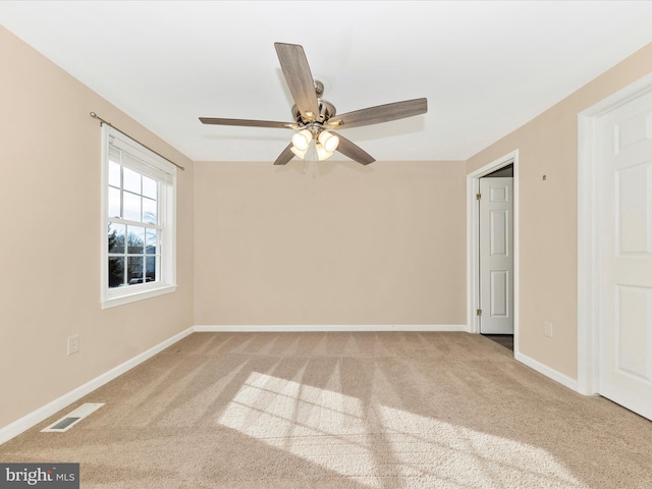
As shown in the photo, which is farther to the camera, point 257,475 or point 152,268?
point 152,268

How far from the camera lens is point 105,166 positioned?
2.53 m

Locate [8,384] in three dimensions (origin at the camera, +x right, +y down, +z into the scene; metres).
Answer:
(-1.82, 0.80, 1.77)

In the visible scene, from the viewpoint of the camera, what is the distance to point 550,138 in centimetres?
269

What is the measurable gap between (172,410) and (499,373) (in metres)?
2.70

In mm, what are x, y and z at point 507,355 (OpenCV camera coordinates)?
(1932, 1174, 3271)

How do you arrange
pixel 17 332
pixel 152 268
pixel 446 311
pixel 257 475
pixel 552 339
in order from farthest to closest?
pixel 446 311 > pixel 152 268 > pixel 552 339 > pixel 17 332 > pixel 257 475

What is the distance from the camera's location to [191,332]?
4.14 m

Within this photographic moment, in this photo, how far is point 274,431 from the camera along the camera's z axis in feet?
6.16

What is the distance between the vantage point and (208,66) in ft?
6.86

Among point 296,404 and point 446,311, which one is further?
point 446,311

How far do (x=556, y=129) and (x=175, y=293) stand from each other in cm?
428

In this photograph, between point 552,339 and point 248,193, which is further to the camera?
point 248,193

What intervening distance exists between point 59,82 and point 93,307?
1638 mm

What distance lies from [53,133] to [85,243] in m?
0.78

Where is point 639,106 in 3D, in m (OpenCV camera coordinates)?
(2.08, -0.92, 2.04)

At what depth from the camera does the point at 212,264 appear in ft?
14.0

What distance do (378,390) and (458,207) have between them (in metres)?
2.88

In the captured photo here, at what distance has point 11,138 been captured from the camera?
1797 mm

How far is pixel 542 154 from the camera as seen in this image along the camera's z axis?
279 centimetres

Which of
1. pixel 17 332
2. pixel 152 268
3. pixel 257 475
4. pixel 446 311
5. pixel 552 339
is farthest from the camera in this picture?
pixel 446 311

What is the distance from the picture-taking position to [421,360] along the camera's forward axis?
10.2 ft

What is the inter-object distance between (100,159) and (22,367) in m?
1.56
